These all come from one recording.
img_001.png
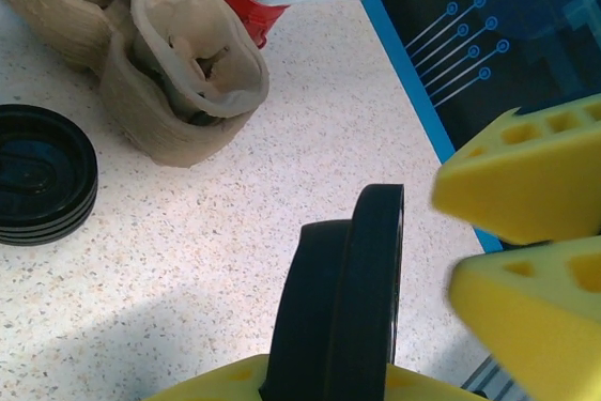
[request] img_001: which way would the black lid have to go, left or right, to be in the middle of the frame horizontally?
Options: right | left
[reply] right
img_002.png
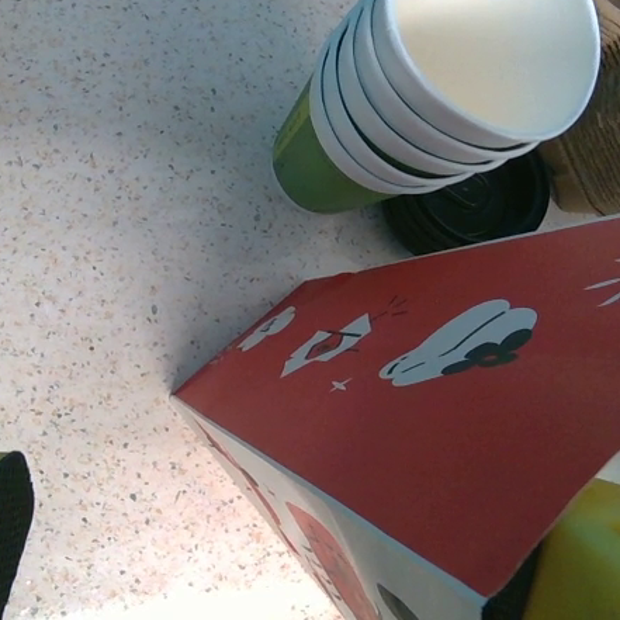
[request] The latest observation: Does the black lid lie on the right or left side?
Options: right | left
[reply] right
